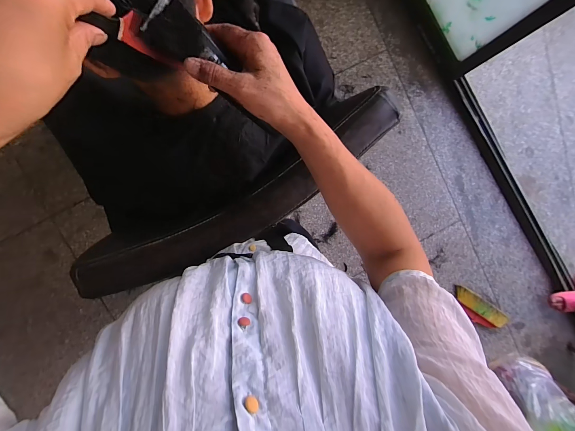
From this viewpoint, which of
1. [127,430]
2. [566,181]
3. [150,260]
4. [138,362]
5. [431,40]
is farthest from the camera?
[566,181]

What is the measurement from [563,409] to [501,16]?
161.6 centimetres

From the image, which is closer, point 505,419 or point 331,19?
point 505,419

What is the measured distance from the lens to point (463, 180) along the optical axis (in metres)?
1.39

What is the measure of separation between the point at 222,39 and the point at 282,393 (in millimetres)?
310

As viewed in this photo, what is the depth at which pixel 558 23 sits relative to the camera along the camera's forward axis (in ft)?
4.60

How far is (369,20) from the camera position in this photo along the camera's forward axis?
1.29 metres

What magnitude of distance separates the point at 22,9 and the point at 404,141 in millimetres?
1425

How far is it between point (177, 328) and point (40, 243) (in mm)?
1494

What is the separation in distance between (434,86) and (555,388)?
59.12 inches

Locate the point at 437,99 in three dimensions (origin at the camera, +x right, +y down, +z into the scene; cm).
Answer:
(74.9, -57.9, 134.9)

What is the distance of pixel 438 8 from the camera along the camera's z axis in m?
1.20

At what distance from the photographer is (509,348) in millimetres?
1483

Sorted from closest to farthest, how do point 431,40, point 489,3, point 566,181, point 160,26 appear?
1. point 160,26
2. point 489,3
3. point 431,40
4. point 566,181

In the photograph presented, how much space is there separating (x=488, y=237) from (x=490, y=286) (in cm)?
26.7

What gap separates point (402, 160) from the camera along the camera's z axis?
135.5 cm

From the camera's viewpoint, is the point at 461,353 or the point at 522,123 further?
the point at 522,123

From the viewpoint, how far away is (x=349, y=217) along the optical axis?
0.32 m

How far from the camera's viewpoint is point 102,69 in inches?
12.95

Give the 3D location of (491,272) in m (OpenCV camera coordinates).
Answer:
(1.087, 0.305, 1.436)

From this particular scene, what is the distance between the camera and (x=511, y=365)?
4.345 ft

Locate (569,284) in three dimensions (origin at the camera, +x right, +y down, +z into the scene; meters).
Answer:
(1.558, 0.378, 1.487)

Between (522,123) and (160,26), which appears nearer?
(160,26)
